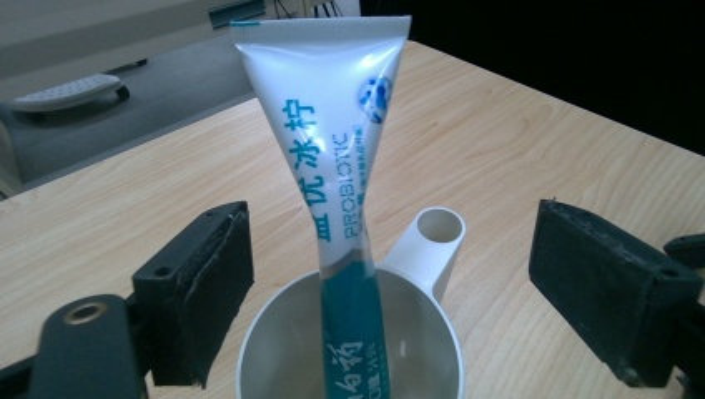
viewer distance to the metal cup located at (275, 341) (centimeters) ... 14.0
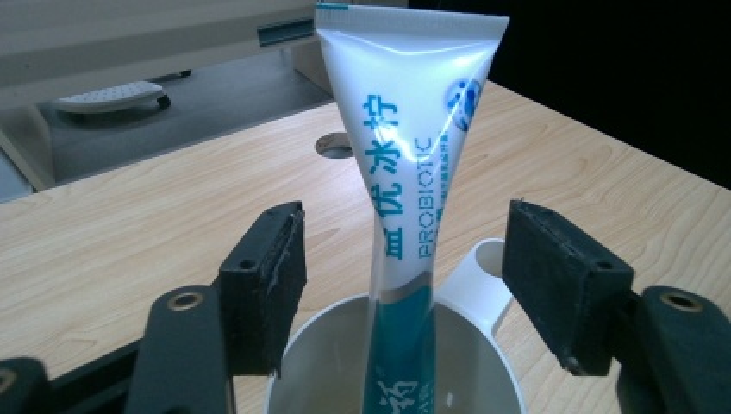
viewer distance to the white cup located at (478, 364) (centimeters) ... 12.4
